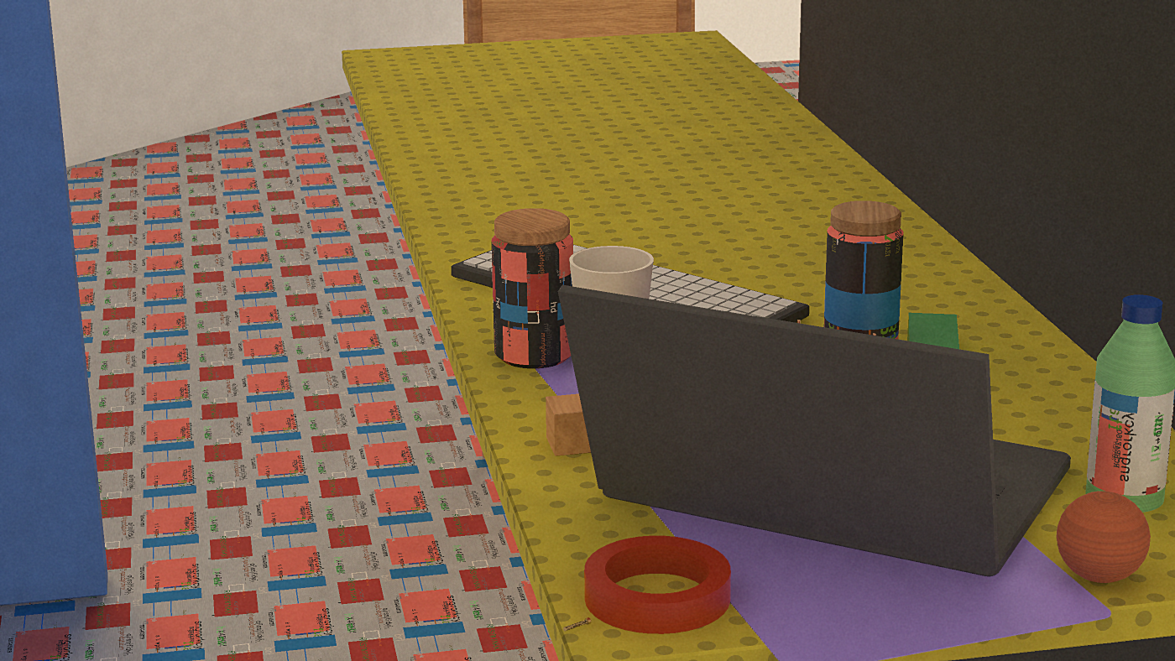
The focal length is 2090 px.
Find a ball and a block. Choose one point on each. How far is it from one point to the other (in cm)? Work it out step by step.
Ball: pixel (1103, 537), depth ≈ 149.4 cm
Block: pixel (566, 425), depth ≈ 174.0 cm
Difference across the image ≈ 39.3 cm
Depth difference = 174.0 − 149.4 = 24.6 cm
Straight-line distance = √(difference across the image² + depth difference²) = √(39.3² + 24.6²) = 46.4 cm
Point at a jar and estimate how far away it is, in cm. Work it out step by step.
Location: (864, 268)
Opposite edges: (826, 267), (900, 270)
Apparent size = √((900 − 826)² + (270 − 267)²) = 74 px
True size ≈ 6.7 cm
Depth = focal length × true size / apparent size = 2090 × 6.7 / 74 = 189.2 cm
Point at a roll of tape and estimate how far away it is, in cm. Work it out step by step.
Location: (654, 606)
Opposite edges: (584, 584), (730, 584)
Apparent size = 730 − 584 = 146 px
True size ≈ 10.4 cm
Depth = focal length × true size / apparent size = 2090 × 10.4 / 146 = 148.9 cm
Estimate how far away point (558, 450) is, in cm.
174.6
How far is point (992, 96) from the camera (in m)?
2.503
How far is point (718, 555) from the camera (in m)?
1.524
